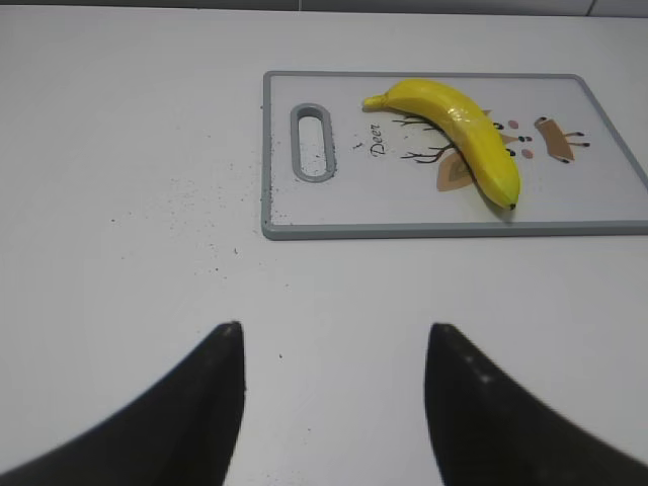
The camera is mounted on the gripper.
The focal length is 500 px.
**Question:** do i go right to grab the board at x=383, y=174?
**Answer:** yes

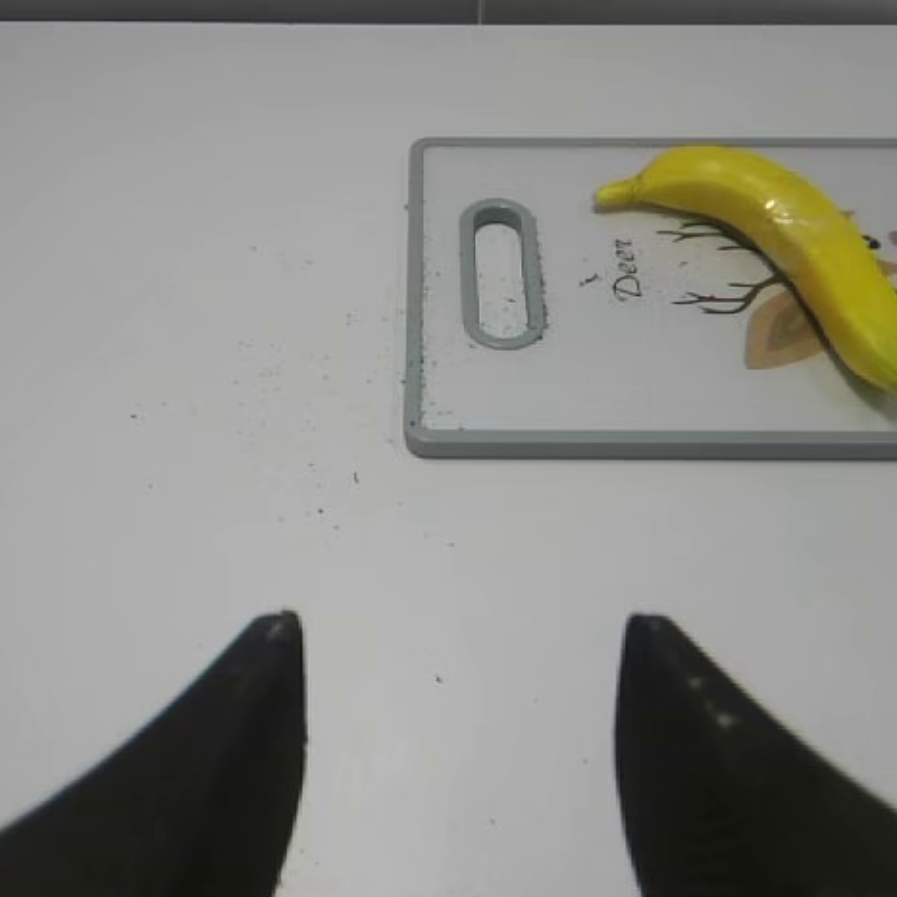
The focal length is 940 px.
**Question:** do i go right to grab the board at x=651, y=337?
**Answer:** yes

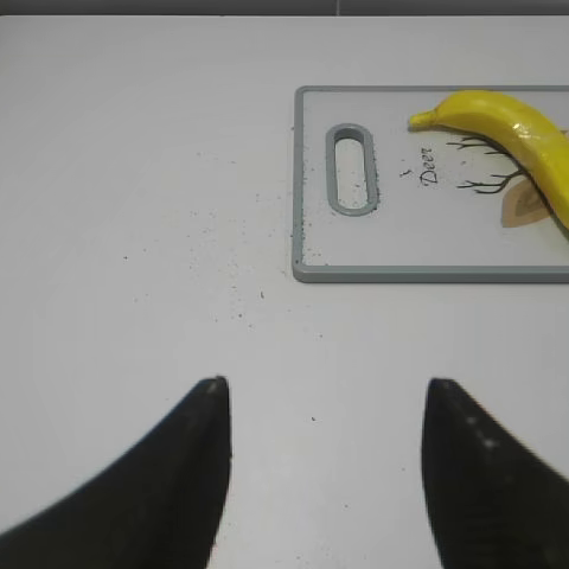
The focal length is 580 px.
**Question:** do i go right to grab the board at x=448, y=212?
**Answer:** yes

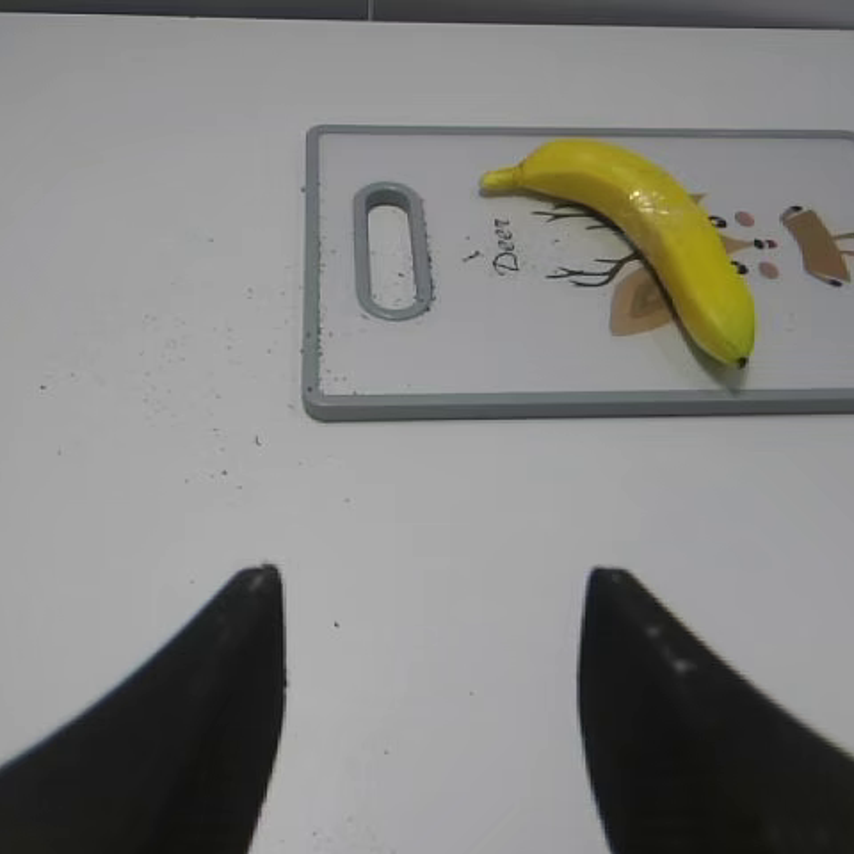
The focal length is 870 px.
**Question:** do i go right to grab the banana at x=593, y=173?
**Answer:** yes

